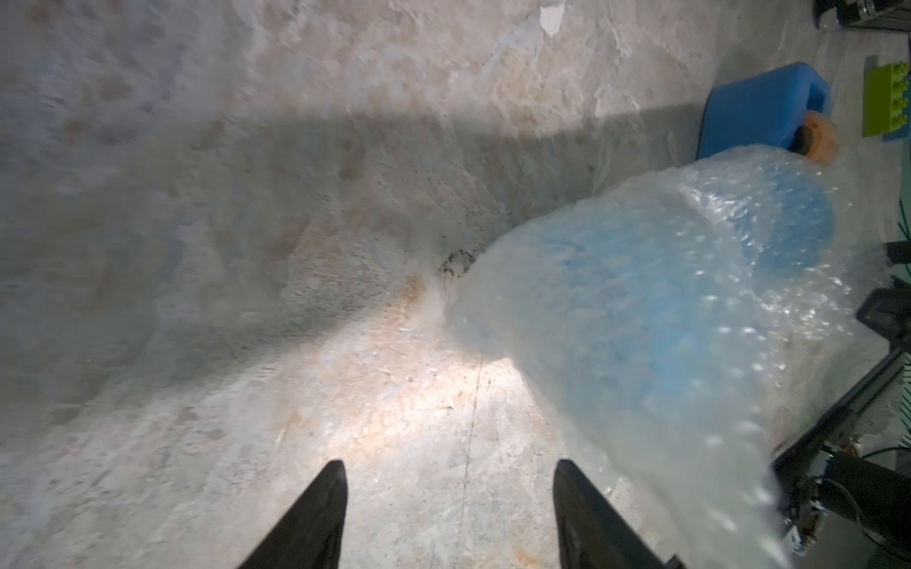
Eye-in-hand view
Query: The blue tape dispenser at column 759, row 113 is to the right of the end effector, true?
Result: Yes
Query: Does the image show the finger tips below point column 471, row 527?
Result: No
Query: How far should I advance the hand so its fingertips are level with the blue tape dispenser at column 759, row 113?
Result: ~171 mm
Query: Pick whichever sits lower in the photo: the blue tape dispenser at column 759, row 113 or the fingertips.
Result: The fingertips
